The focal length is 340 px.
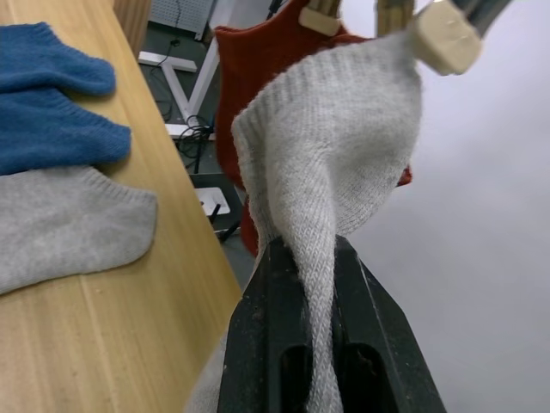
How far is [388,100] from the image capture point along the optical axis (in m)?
0.088

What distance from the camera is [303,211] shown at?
71 mm

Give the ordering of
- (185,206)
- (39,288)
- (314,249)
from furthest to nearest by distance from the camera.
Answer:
(185,206)
(39,288)
(314,249)

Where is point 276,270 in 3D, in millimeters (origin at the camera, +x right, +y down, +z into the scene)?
(0, 14, 68)

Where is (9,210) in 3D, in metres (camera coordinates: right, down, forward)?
(-0.174, 0.004, 0.216)

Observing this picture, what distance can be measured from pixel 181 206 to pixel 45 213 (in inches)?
4.00

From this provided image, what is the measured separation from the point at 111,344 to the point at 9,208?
0.367ft

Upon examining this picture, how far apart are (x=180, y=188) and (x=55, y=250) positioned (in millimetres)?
117

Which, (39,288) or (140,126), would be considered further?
(140,126)

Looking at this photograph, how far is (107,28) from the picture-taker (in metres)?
0.405

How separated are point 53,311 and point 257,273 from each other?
0.191 metres

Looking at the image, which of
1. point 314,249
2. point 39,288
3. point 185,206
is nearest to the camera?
point 314,249

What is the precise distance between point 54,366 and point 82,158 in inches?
6.06

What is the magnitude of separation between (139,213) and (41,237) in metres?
0.067

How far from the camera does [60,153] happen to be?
25.4 cm

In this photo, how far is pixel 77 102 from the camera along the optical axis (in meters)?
0.305

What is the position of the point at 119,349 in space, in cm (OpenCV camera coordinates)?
(-9.6, 9.0, 20.5)

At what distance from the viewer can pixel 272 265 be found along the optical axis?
0.227ft

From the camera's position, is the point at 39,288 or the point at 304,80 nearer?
the point at 304,80

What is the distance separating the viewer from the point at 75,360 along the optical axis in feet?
0.625

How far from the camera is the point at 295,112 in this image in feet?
0.269

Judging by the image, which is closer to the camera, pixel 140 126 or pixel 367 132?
pixel 367 132

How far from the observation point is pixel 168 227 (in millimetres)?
275
